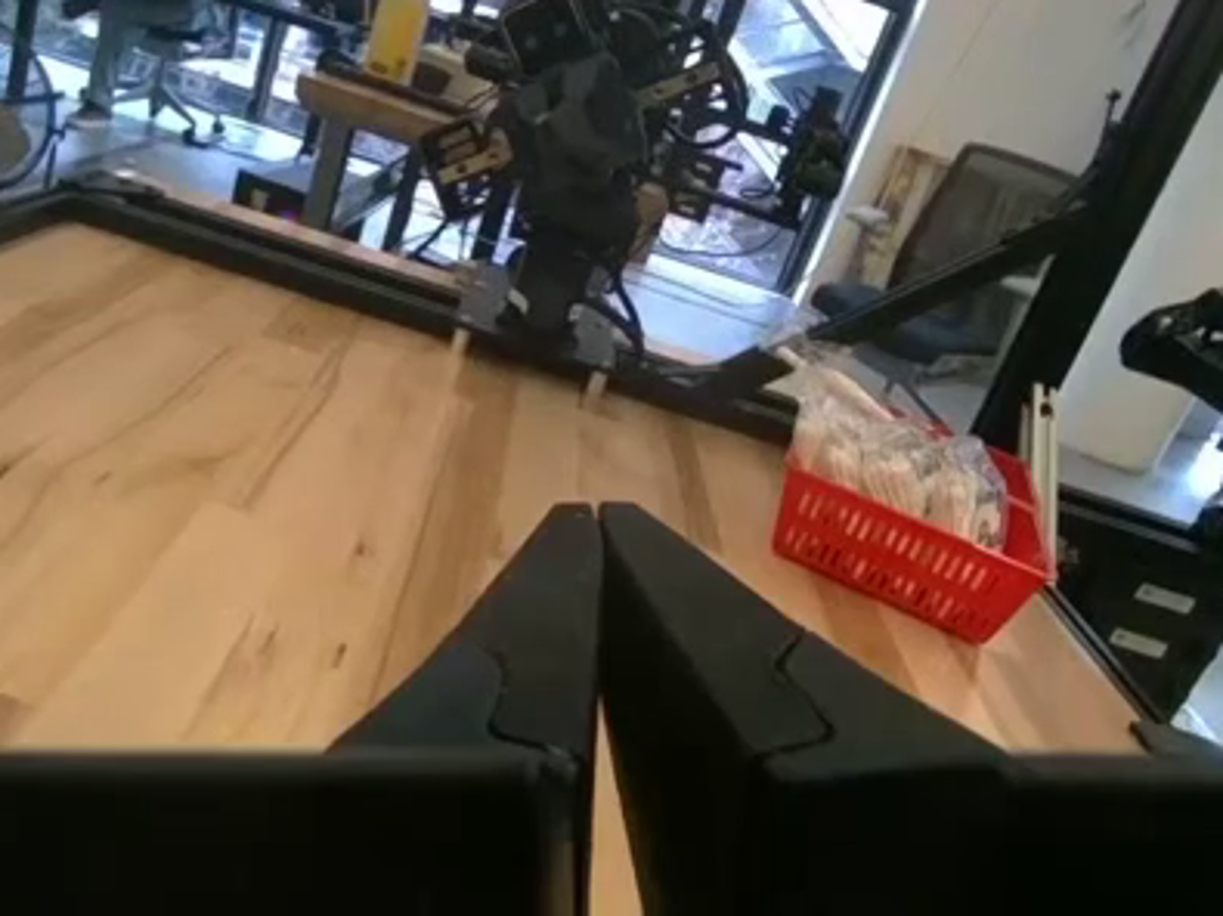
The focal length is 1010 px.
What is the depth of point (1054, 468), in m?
0.705
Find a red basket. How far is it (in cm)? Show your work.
Pixel: (948, 580)
Edge pixels: (788, 558), (1038, 542)
Span in the image = √((1038 - 788)² + (558 - 542)²) = 251 px
Actual span ≈ 14.3 cm
Distance = focal length · actual span / span in the image = 1010 · 14.3 / 251 = 57.5 cm
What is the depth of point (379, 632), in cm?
40.2
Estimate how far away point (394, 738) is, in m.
0.058
